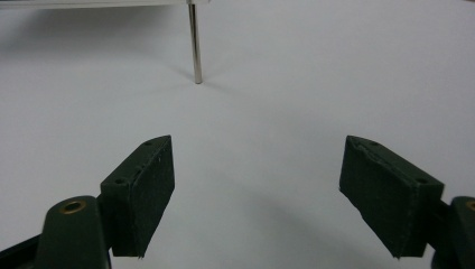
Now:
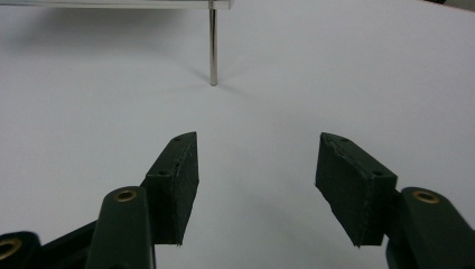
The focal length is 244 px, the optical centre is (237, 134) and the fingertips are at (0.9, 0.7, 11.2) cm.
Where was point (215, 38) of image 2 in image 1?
[196, 34]
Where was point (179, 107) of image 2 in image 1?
[163, 107]
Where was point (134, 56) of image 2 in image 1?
[117, 57]
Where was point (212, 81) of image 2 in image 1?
[196, 79]
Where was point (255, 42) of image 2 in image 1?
[240, 38]
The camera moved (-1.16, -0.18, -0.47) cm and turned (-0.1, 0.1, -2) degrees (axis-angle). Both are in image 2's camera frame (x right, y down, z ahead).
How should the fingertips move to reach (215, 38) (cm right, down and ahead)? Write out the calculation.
In image 1: (196, 34)
Lens distortion: small
With the camera's turn undone = (196, 34) rotated by (0.1, -0.1, 2) degrees = (199, 32)
Shift in x = 199 - 215 = -16 px
Pixels from centre = 199 - 237 = -38 px
Depth = (focal length × move right - pixels from centre × move ahead) / shift = (244 × (-1.16) - (-38) × (-0.47)) / (-16) = (-283.04 - 17.86) / (-16) = -300.9 / (-16) = 18.8 cm
Right of the camera = (x - centre x) × depth / focal length = (215 - 237) × 18.8 / 244 = -1.7 cm
Down from the camera = (y - centre y) × depth / focal length = (38 - 134) × 18.8 / 244 = -7.4 cm
Offset = (right, down, depth) - fingertips = (-1.7, -7.4, 18.8) - (0.9, 0.7, 11.2) = (-2.6, -8.1, 7.6) cm
Is that point where the fingertips would close? no
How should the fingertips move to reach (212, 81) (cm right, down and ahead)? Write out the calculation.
In image 1: (196, 79)
Lens distortion: small
With the camera's turn undone = (196, 79) rotated by (0.1, -0.1, 2) degrees = (197, 77)
Shift in x = 197 - 212 = -15 px
Pixels from centre = 197 - 237 = -40 px
Depth = (focal length × move right - pixels from centre × move ahead) / shift = (244 × (-1.16) - (-40) × (-0.47)) / (-15) = (-283.04 - 18.8) / (-15) = -301.84 / (-15) = 20.1 cm
Right of the camera = (x - centre x) × depth / focal length = (212 - 237) × 20.1 / 244 = -2.1 cm
Down from the camera = (y - centre y) × depth / focal length = (81 - 134) × 20.1 / 244 = -4.4 cm
Offset = (right, down, depth) - fingertips = (-2.1, -4.4, 20.1) - (0.9, 0.7, 11.2) = (-3.0, -5.1, 8.9) cm
Is that point where the fingertips would close? no
